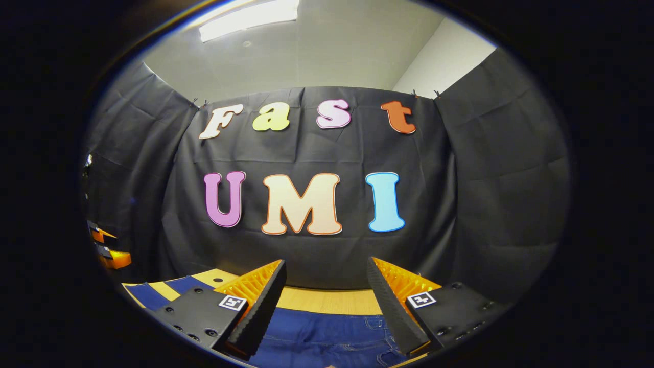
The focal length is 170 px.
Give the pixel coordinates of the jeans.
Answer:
(327, 337)

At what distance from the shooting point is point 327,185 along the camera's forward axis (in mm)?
656

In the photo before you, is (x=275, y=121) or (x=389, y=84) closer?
(x=275, y=121)

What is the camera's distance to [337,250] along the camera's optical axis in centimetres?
60.9

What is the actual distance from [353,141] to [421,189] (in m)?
0.397

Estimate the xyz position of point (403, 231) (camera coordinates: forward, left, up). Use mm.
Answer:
(610, -319, -208)

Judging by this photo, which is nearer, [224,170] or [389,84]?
[224,170]

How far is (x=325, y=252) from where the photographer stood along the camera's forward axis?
0.610 metres

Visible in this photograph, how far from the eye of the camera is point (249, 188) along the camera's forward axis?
26.08 inches

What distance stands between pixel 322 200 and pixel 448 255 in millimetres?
758

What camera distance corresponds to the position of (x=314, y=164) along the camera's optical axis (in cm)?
68.4

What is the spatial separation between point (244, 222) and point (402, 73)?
2.162 meters

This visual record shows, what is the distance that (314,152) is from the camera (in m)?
0.702

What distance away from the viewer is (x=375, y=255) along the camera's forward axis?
0.595 meters

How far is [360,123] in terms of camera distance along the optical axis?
74.7 cm

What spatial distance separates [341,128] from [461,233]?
2.885 ft

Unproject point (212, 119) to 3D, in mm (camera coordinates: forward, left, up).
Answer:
(782, 754, 510)
